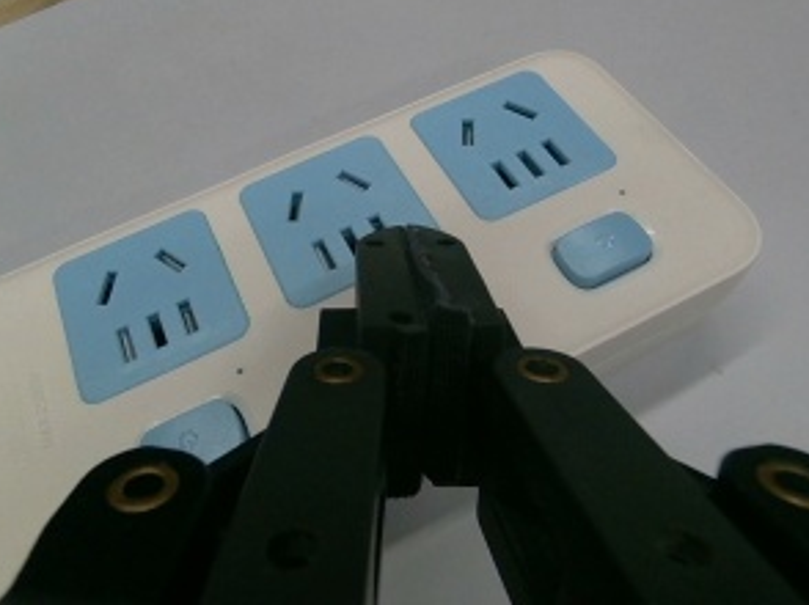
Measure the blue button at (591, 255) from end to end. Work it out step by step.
Real size ≈ 1.8 cm
Edge pixels: (560, 271), (641, 230)
Size in the image = √((641 − 560)² + (271 − 230)²) = 91 px
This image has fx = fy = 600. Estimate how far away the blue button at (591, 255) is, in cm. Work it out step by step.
Distance = focal length × real size / size in the image = 600 × 1.8 / 91 = 11.9 cm
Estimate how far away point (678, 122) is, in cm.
16.6
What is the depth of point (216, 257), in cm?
12.2
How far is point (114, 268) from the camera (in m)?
0.124
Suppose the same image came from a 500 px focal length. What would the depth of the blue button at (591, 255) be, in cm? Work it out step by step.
Distance = focal length × real size / size in the image = 500 × 1.8 / 91 = 9.9 cm
